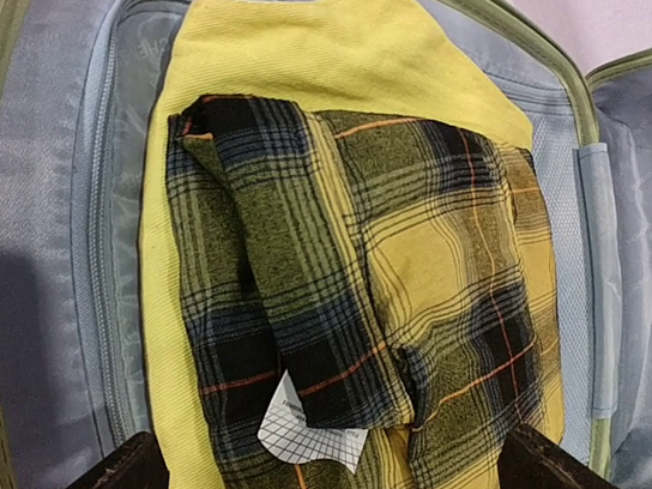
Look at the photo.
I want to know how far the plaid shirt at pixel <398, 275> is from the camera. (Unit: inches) around 6 in
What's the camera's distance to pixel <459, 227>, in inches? around 7 in
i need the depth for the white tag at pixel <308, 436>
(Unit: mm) around 132 mm
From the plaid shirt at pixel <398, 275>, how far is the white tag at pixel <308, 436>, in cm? around 7 cm
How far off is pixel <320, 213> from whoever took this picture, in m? around 0.14 m
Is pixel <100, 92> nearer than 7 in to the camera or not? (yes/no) yes
